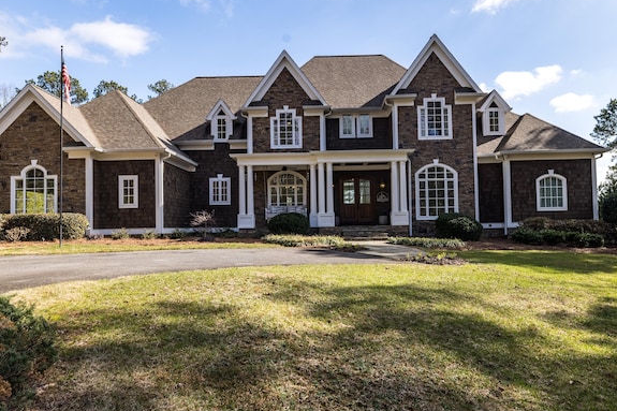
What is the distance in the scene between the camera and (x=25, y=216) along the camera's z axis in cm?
1593

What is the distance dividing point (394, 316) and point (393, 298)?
69cm

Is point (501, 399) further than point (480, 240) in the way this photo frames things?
No

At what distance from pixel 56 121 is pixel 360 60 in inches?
672

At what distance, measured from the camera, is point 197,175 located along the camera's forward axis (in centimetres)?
2144

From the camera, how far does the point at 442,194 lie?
1845 centimetres

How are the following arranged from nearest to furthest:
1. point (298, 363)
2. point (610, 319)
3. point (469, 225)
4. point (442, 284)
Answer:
point (298, 363) → point (610, 319) → point (442, 284) → point (469, 225)

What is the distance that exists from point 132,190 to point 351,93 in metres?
12.6

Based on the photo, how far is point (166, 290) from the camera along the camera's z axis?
223 inches

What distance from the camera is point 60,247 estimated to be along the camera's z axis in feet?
44.3

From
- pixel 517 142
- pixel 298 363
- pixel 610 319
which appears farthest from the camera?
pixel 517 142

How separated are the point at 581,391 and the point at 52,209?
20.0 m

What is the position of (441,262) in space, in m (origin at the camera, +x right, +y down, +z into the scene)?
(3.33, 1.42, 9.15)

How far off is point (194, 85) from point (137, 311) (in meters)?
23.1

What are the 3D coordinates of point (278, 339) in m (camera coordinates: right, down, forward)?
(-0.33, 1.47, 4.03)

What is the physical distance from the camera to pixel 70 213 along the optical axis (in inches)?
663

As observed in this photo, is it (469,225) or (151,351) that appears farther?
(469,225)

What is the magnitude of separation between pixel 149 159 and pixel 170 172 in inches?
49.6

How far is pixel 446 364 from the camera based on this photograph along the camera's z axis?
12.3ft

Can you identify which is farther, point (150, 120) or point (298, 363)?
point (150, 120)

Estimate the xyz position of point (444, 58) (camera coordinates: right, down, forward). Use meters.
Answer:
(6.89, -7.42, 18.72)

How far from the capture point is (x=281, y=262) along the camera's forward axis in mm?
8915

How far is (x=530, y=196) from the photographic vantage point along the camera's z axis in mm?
18224
